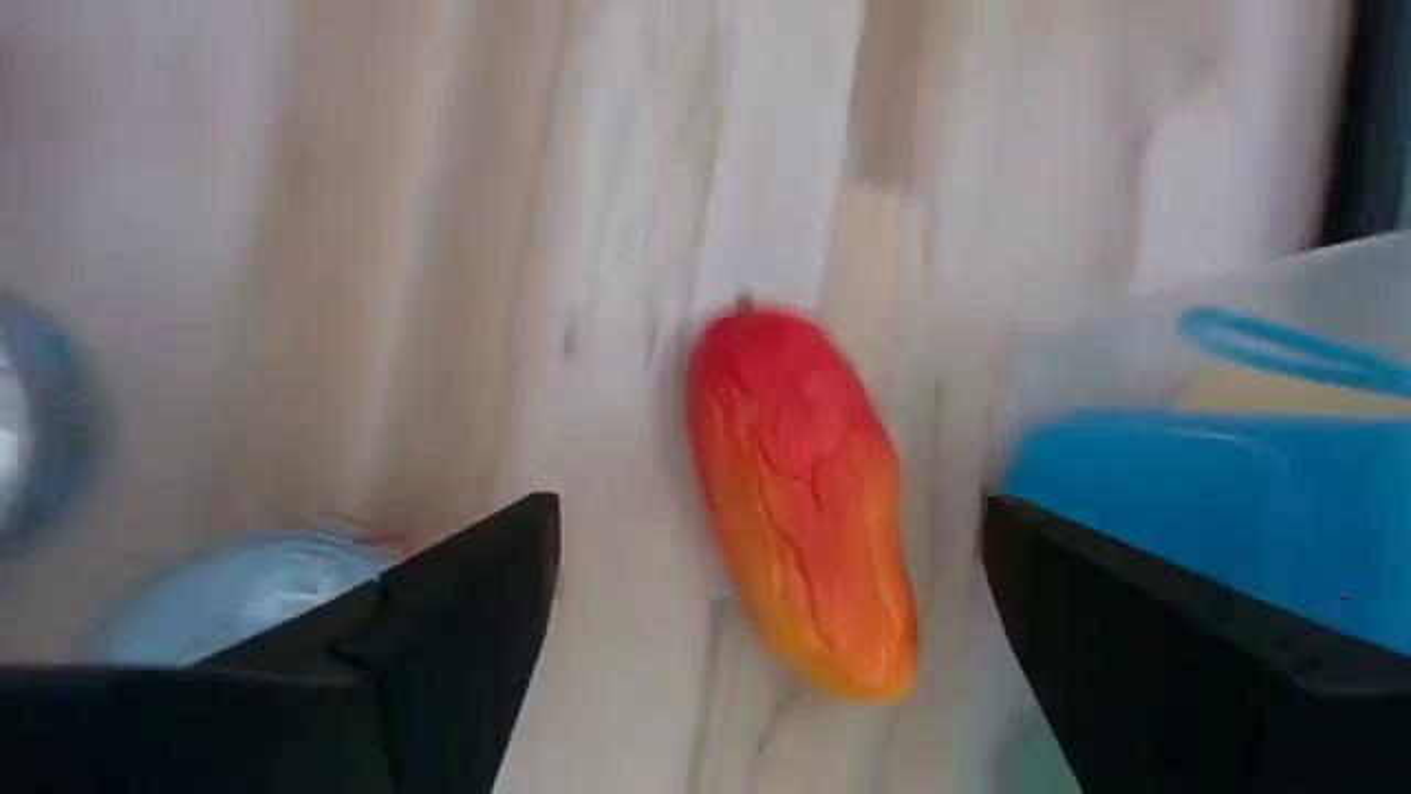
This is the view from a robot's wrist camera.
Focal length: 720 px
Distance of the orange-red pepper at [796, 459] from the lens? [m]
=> That's 0.191 m.
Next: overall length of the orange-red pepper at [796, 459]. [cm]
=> Somewhere around 11.6 cm.
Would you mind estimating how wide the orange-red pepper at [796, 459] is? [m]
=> It measures about 0.054 m.
